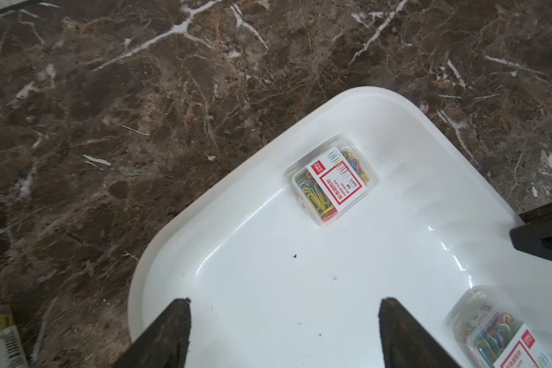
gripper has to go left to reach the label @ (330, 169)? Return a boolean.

False

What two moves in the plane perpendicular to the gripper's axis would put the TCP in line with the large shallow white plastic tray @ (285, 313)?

0.001 metres to the right, then 0.110 metres down

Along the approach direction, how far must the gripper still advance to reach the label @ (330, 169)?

0.142 metres

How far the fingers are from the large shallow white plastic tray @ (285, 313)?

0.134 metres

